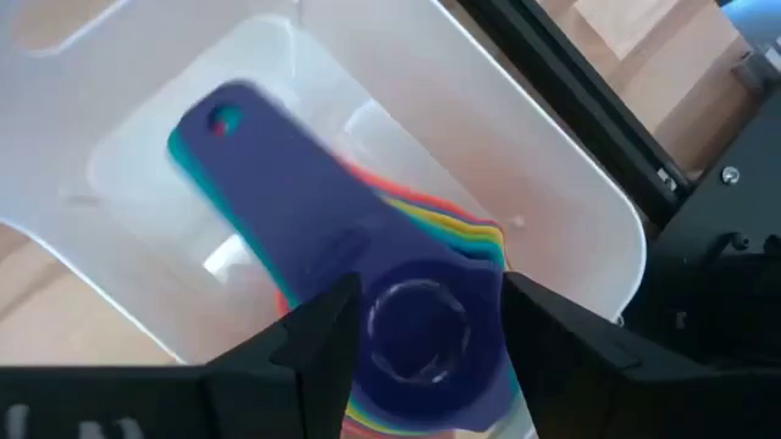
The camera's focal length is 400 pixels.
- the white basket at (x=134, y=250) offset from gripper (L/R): left by 12.1 centimeters
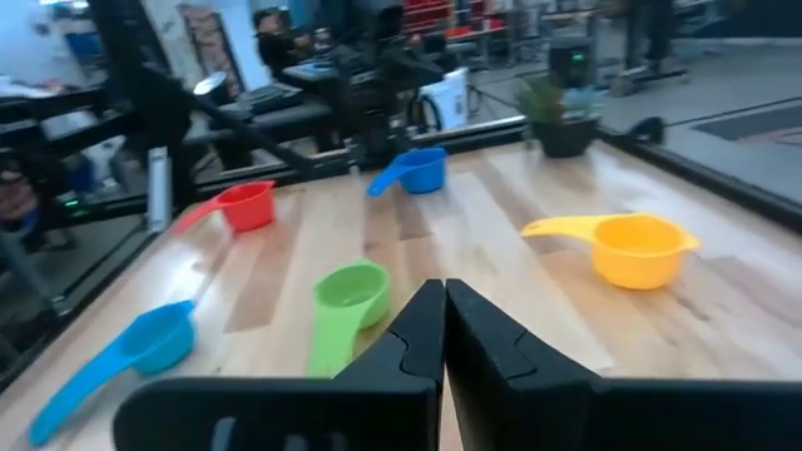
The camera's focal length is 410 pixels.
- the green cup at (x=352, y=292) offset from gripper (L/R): left by 6.2 centimeters
